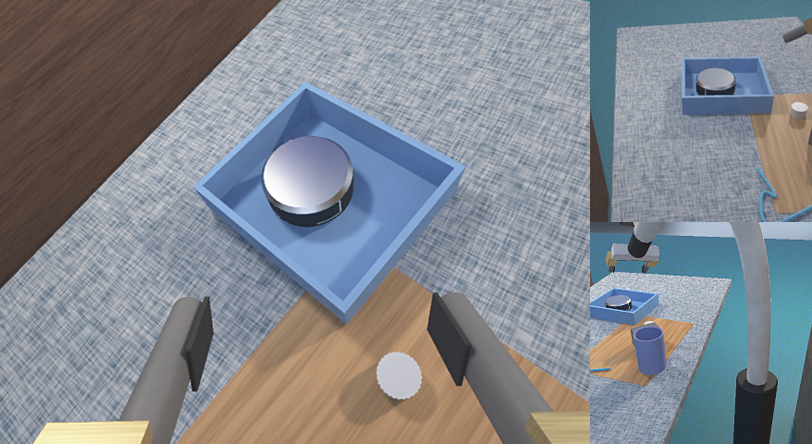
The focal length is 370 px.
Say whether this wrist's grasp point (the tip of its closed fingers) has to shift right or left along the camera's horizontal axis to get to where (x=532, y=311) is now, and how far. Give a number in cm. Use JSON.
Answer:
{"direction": "right", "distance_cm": 17.5}

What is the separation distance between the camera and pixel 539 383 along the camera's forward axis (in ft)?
0.859

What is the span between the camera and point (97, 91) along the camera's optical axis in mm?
490

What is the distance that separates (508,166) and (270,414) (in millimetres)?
302

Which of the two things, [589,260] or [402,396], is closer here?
[402,396]

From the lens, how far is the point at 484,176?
0.342 m

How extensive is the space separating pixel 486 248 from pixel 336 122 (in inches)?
7.39

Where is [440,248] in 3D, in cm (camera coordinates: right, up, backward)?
(12.6, -2.4, -31.8)

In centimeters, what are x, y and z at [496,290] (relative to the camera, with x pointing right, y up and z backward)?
(16.2, -5.5, -29.5)

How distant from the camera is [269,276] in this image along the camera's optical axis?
33.3 cm

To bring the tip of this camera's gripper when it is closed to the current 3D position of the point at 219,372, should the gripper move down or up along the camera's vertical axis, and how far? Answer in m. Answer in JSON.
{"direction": "down", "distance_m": 0.093}

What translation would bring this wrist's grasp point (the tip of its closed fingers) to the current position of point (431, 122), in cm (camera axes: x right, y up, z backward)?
(13.3, 13.4, -25.4)

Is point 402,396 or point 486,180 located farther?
point 486,180

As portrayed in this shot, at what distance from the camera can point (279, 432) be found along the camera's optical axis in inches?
10.82

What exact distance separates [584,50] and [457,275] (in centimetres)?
29.6

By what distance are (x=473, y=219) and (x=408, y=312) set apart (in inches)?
4.10

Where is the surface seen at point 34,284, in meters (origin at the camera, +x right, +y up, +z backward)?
(-0.264, -0.064, -0.371)

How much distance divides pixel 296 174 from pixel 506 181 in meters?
0.193

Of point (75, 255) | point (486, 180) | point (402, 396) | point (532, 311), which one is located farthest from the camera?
point (75, 255)

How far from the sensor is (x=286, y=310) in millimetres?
317

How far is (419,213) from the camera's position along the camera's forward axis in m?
0.291

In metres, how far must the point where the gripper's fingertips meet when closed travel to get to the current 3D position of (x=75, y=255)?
0.347

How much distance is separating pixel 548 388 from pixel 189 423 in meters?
0.267

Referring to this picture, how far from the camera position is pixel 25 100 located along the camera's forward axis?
16.81 inches

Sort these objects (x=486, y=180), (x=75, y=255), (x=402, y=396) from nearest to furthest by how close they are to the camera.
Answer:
(x=402, y=396) → (x=486, y=180) → (x=75, y=255)

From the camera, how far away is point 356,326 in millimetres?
300

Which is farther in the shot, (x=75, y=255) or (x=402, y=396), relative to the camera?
(x=75, y=255)
